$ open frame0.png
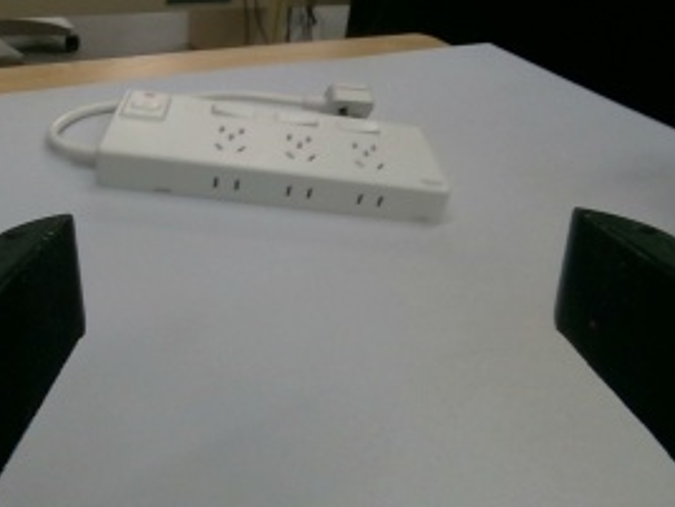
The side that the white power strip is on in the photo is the left.
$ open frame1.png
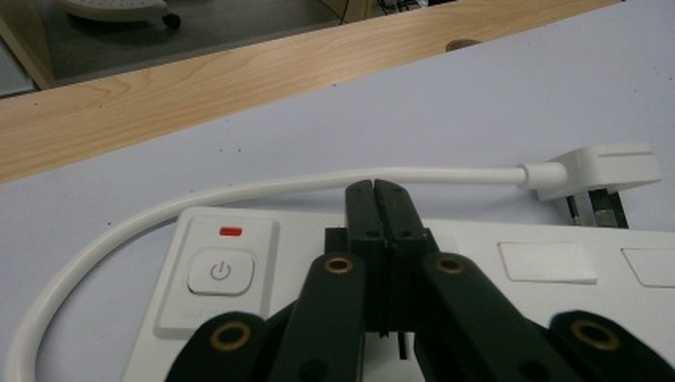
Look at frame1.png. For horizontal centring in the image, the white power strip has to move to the left.
